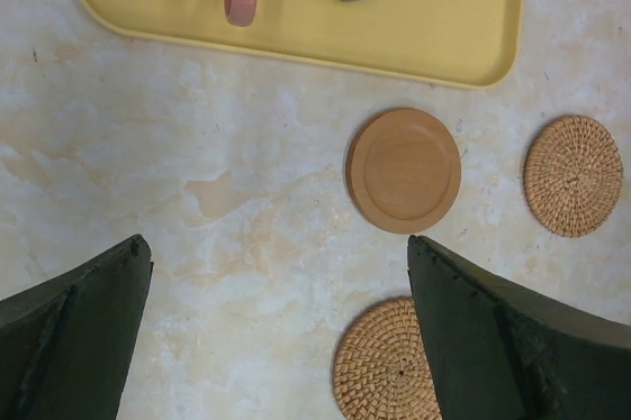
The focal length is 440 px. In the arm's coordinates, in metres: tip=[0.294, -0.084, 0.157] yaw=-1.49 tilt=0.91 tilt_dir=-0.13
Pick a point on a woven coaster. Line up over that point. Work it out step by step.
Woven coaster: at (575, 167)
Spot straight below the gripper: (227, 223)
Error right in the image ~ 0.283 m
Error up in the image ~ 0.038 m
Image right, in the arm's axes = (cos(yaw), sin(yaw)) = (cos(-1.49), sin(-1.49)) = (0.081, -0.997)
Image up, in the arm's axes = (-sin(yaw), cos(yaw)) = (0.997, 0.081)
Move = error right * image right + error up * image up = 0.283 * (0.081, -0.997) + 0.038 * (0.997, 0.081) = (0.061, -0.279) m
New position = tip + move = (0.294, -0.084) + (0.061, -0.279) = (0.355, -0.363) m
Length of the move = sqrt(0.061**2 + (-0.279)**2) = 0.286 m
Lined up to begin with (within 0.02 m)? 0.286 >= 0.02, so no
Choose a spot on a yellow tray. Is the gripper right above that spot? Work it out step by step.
Yellow tray: at (442, 19)
Spot straight below the gripper: (227, 223)
Error right in the image ~ 0.157 m
Error up in the image ~ 0.146 m
Image right, in the arm's axes = (cos(yaw), sin(yaw)) = (cos(-1.49), sin(-1.49)) = (0.081, -0.997)
Image up, in the arm's axes = (-sin(yaw), cos(yaw)) = (0.997, 0.081)
Move = error right * image right + error up * image up = 0.157 * (0.081, -0.997) + 0.146 * (0.997, 0.081) = (0.158, -0.145) m
New position = tip + move = (0.294, -0.084) + (0.158, -0.145) = (0.452, -0.229) m
Length of the move = sqrt(0.158**2 + (-0.145)**2) = 0.214 m
Lined up (within 0.02 m)? 0.214 >= 0.02, so no
